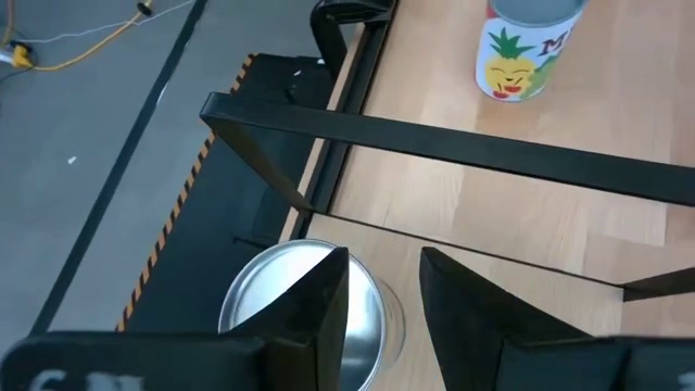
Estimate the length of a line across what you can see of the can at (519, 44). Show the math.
Physical span ~ 5.6 cm
Edges: (481, 35), (558, 54)
Span in pixels = sqrt((558 - 481)**2 + (54 - 35)**2) = 79 px
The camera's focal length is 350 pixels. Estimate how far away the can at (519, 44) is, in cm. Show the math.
Distance from the camera = focal length * physical span / span in pixels = 350 * 5.6 / 79 = 24.8 cm
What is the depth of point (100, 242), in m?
1.330
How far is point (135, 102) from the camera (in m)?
1.553
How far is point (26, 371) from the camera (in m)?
0.036
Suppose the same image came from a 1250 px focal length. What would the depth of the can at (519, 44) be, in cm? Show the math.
Distance from the camera = focal length * physical span / span in pixels = 1250 * 5.6 / 79 = 88.6 cm
